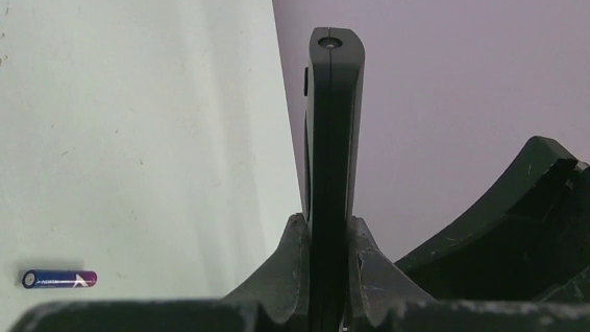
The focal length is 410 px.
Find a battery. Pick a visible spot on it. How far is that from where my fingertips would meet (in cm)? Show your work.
Where the fingertips would meet: pixel (332, 214), depth ~ 14.9 cm
Battery: pixel (35, 278), depth ~ 22.2 cm
Ahead = object depth - fingertip depth = 22.2 - 14.9 = 7.3 cm
Right of the fingertips ~ -16.4 cm
Down from the fingertips ~ 4.4 cm
Total distance = sqrt(ahead**2 + right**2 + down**2) = sqrt(7.3**2 + (-16.4)**2 + 4.4**2) = 18.5 cm
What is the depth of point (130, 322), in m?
0.034
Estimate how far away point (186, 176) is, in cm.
38.3
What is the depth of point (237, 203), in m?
0.477
